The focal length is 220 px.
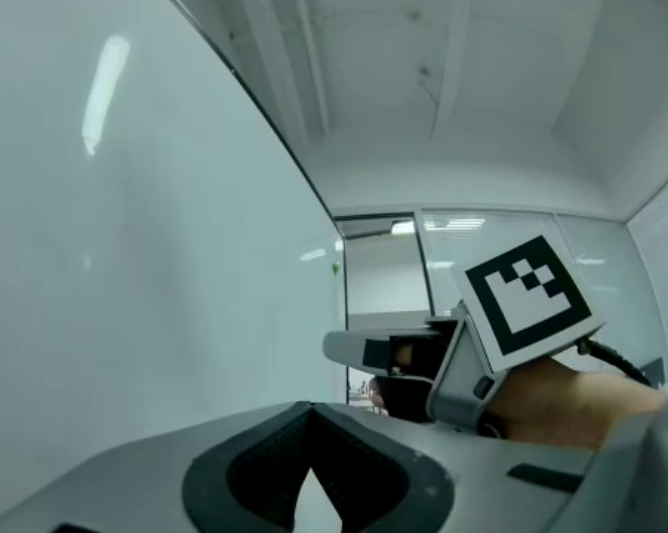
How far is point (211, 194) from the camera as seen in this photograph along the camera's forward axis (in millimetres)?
227

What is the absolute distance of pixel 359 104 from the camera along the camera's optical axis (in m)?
2.046

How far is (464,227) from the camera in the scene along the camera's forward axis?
153.9 cm

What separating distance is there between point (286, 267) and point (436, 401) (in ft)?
0.993

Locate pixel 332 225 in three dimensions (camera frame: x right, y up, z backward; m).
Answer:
(-0.004, 0.124, -0.681)

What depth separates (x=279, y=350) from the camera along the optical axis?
0.983ft

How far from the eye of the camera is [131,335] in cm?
11.8

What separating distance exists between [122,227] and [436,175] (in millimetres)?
2062

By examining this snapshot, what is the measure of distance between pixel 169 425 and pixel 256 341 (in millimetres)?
142

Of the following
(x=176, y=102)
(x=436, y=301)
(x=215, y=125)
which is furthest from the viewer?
(x=436, y=301)

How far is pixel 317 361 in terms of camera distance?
1.361ft

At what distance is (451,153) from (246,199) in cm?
221.9

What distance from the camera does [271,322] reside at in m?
0.295

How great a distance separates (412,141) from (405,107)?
0.451 m

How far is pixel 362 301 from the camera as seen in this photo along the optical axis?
337.6 cm

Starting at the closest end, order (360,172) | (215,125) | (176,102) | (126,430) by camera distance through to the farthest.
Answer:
1. (126,430)
2. (176,102)
3. (215,125)
4. (360,172)

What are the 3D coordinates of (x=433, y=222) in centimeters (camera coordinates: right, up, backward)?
(71.7, 32.3, -157.9)

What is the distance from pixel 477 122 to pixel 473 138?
401 millimetres

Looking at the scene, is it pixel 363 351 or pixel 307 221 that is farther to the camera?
pixel 307 221

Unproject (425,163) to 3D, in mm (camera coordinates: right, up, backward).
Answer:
(799, 897, -1842)

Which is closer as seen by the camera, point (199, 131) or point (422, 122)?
point (199, 131)

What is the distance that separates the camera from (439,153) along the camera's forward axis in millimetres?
1900
